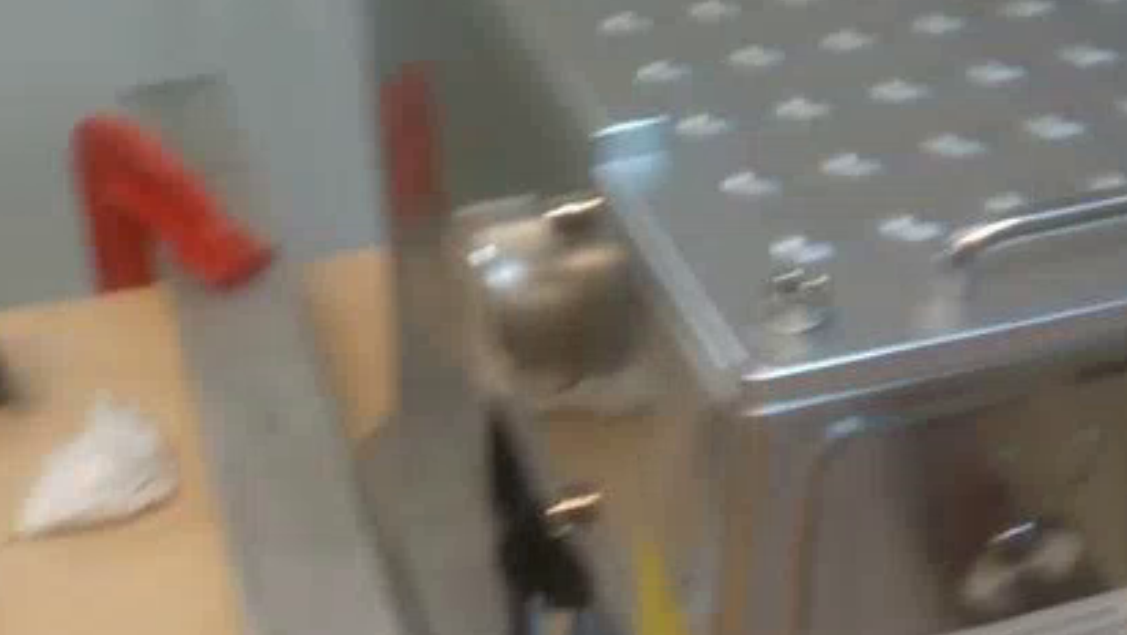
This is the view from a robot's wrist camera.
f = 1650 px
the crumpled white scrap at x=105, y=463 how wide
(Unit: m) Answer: Just about 0.039 metres.
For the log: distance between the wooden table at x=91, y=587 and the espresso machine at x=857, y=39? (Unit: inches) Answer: Around 16.0 inches.
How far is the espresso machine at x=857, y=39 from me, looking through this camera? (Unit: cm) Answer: I'd say 29.0 centimetres.
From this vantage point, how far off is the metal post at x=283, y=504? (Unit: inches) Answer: 22.3 inches, roughly.
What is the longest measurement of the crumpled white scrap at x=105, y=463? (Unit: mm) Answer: 55 millimetres, roughly.
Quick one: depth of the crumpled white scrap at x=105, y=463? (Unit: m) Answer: 0.617 metres.
